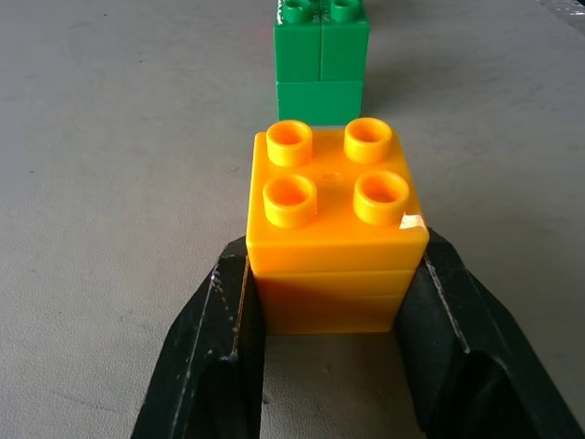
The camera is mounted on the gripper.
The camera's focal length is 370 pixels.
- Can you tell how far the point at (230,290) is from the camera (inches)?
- Close to 2.8in.
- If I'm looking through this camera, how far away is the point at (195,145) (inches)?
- The point at (195,145) sits about 5.2in away.
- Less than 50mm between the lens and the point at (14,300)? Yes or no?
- no
